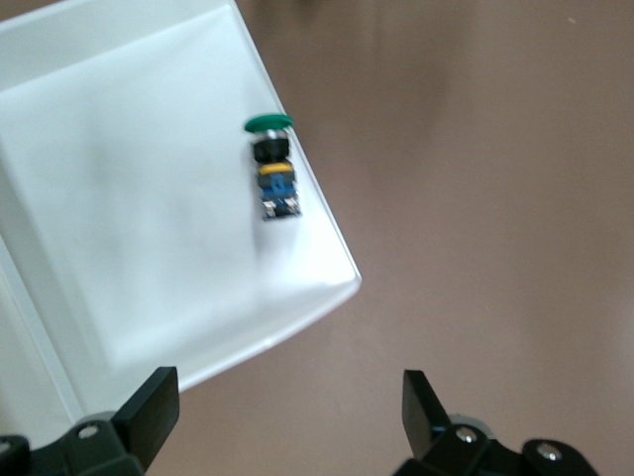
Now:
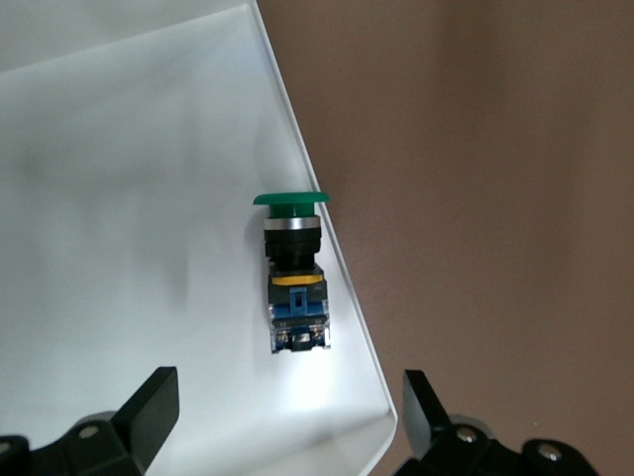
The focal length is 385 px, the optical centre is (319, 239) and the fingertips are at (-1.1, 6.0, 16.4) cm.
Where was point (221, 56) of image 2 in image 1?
[213, 39]
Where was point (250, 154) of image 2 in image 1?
[239, 100]
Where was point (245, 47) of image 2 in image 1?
[229, 31]
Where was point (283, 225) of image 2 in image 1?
[264, 138]
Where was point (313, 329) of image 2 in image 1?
[289, 204]
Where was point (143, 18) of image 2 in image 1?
[158, 19]
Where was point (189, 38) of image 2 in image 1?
[192, 29]
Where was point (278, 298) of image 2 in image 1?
[264, 183]
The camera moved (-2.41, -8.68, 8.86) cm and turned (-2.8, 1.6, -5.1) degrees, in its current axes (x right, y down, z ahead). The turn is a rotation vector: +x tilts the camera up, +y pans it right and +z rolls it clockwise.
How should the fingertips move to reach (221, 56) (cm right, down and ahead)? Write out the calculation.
Same point in image 1: (213, 39)
Lens distortion: small
Corrected for the turn = (213, 39) rotated by (2.8, -1.6, 5.1) degrees = (218, 3)
Disparity in y = 3 - 56 = -53 px
Pixels from centre = 3 - 239 = -236 px
Depth = (focal length * move down - pixels from centre * move ahead) / disparity = (385 * (-8.68) - (-236) * 8.86) / (-53) = (-3341.8 - (-2090.96)) / (-53) = -1250.84 / (-53) = 23.6 cm
Right of the camera ≈ -6.1 cm
Down from the camera ≈ -11.4 cm
Offset = (right, down, depth) - fingertips = (-6.1, -11.4, 23.6) - (-1.1, 6.0, 16.4) = (-5.0, -17.4, 7.2) cm
Would the fingertips close on that exact spot? no
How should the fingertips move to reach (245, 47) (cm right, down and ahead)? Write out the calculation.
Same point in image 1: (229, 31)
Lens distortion: small
Corrected for the turn = (229, 31) rotated by (2.8, -1.6, 5.1) degrees = (235, -3)
Disparity in y = -3 - 47 = -50 px
Pixels from centre = -3 - 239 = -242 px
Depth = (focal length * move down - pixels from centre * move ahead) / disparity = (385 * (-8.68) - (-242) * 8.86) / (-50) = (-3341.8 - (-2144.12)) / (-50) = -1197.68 / (-50) = 24.0 cm
Right of the camera ≈ -4.7 cm
Down from the camera ≈ -12.1 cm
Offset = (right, down, depth) - fingertips = (-4.7, -12.1, 24.0) - (-1.1, 6.0, 16.4) = (-3.6, -18.1, 7.6) cm
Would the fingertips close on that exact spot? no
